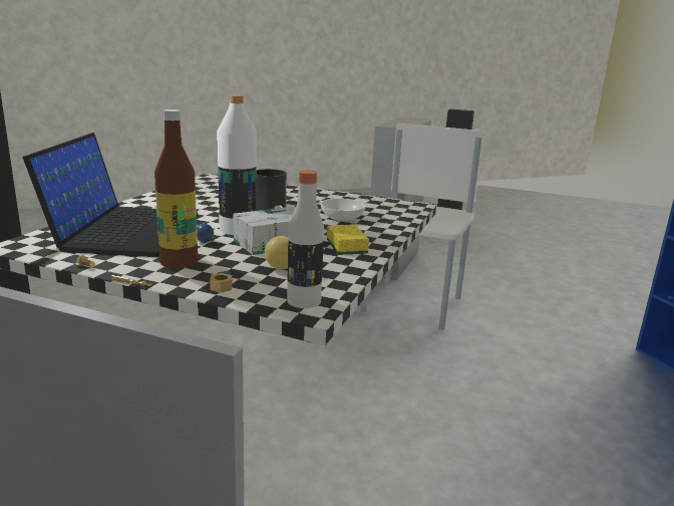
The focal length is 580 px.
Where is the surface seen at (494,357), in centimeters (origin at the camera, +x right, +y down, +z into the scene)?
(65.8, 43.8, 245.4)

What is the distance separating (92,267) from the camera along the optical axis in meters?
1.121

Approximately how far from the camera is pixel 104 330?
0.675 meters

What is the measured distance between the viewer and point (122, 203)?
1552 mm

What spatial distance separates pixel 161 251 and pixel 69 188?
30.8cm

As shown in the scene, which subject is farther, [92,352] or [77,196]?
[77,196]

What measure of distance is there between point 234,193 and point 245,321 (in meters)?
0.424

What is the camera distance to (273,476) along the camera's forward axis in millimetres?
1722

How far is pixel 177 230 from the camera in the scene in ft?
3.645

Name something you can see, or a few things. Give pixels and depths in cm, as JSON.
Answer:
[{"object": "bottle", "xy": [176, 199], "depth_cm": 109.0}, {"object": "sponge", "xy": [347, 239], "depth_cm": 124.6}, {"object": "nut", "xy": [221, 282], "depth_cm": 103.3}, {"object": "laptop", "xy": [88, 203], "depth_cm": 133.2}]

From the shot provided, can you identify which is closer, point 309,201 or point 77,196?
point 309,201

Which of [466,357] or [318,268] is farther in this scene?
[466,357]

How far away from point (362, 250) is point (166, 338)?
2.211 feet

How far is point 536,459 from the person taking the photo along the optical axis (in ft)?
6.117

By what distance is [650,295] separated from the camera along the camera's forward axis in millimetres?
2490

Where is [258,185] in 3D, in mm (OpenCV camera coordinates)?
(-208, -178, 1520)

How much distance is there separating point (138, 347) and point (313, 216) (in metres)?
0.386

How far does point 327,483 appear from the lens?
1.708m
